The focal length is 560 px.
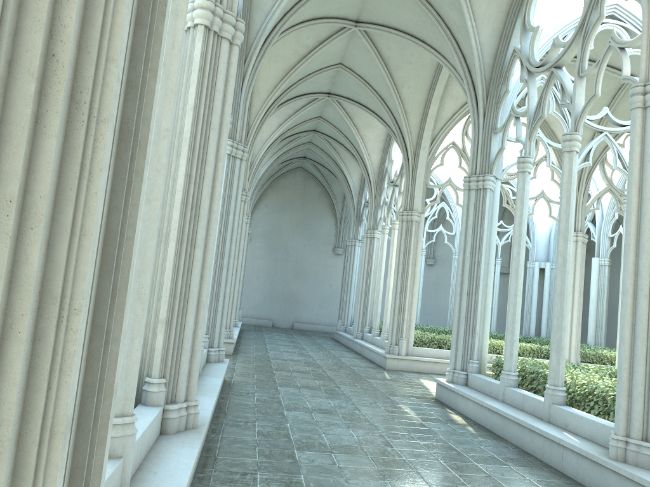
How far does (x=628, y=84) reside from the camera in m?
13.8

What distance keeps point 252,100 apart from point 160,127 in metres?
11.1

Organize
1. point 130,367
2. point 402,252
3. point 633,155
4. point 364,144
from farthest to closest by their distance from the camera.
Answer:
point 364,144 > point 402,252 > point 633,155 > point 130,367

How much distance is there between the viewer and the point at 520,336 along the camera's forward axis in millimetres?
22630

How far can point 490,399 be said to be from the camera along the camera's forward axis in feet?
27.6

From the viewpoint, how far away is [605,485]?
5.33 m

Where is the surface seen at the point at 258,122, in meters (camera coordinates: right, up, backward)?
(-1.67, 3.06, -14.17)

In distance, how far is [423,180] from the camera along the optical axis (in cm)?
1475

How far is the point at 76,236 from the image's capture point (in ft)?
3.87

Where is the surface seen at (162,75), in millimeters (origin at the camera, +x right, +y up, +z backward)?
(-971, 1009, -3371)

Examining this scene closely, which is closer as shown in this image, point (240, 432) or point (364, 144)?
point (240, 432)

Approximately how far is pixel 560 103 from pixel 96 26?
7.76 meters

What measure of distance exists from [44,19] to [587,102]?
7320 mm

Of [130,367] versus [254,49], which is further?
[254,49]

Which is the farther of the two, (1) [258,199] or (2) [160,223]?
(1) [258,199]

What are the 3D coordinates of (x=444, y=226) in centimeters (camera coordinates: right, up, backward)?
(594, 87, -2812)

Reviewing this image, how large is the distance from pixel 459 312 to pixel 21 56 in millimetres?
9511

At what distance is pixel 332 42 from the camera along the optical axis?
13.0 meters

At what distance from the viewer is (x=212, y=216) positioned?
198 inches

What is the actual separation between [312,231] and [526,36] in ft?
61.0

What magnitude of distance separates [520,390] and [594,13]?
204 inches

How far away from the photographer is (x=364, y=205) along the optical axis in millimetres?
22003

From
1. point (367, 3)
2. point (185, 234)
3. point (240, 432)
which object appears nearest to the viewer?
point (185, 234)
